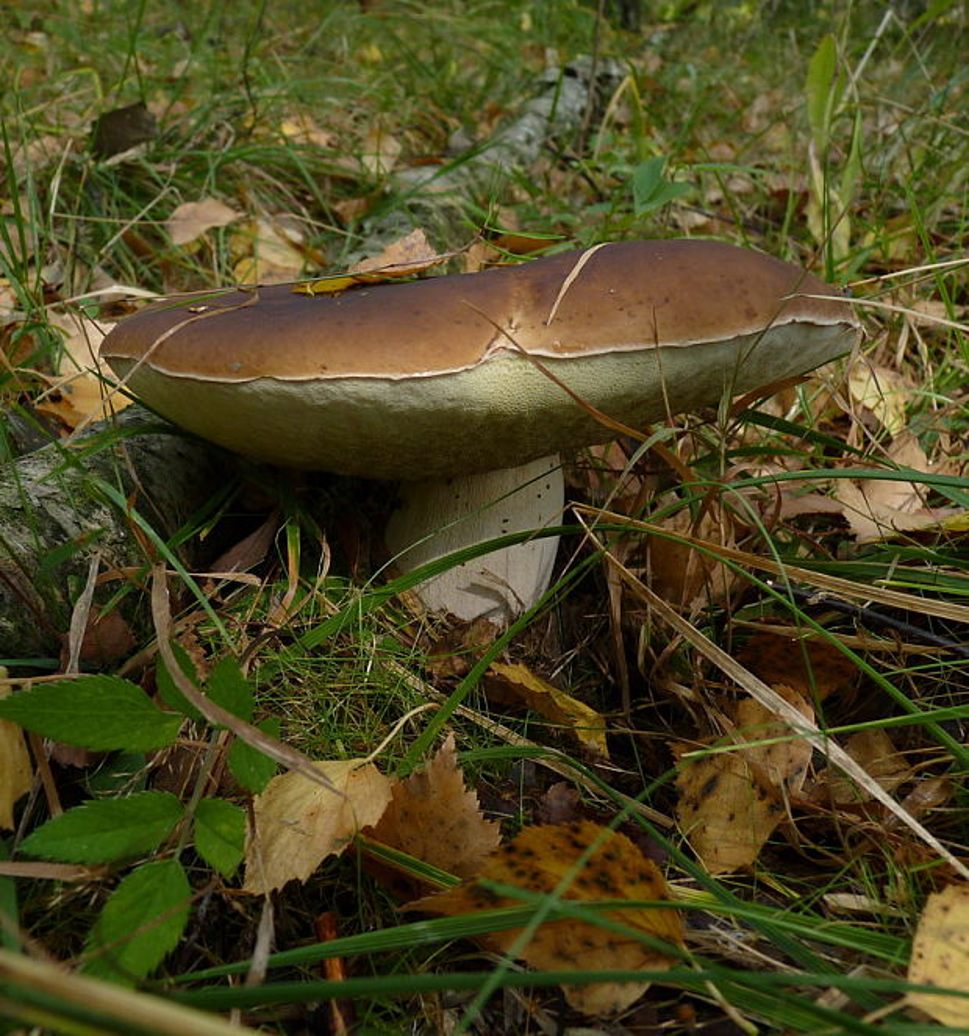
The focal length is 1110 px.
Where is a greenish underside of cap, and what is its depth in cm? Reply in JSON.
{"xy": [474, 402], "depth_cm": 22.2}
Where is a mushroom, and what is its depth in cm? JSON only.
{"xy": [477, 378], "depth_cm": 21.5}
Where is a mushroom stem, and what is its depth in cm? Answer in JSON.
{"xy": [480, 524], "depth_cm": 28.8}
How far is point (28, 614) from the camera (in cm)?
23.2
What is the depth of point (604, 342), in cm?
21.5
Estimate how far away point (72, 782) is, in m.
0.22
